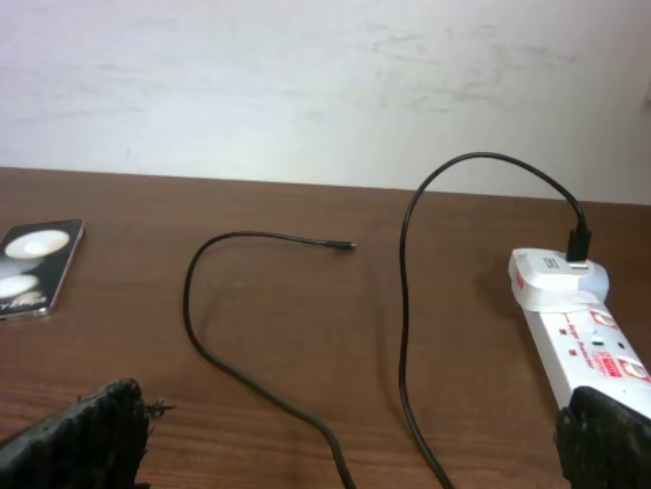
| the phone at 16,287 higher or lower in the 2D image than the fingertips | higher |
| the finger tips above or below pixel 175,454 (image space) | above |
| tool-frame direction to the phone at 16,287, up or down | down |
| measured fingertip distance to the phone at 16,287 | 422 mm |
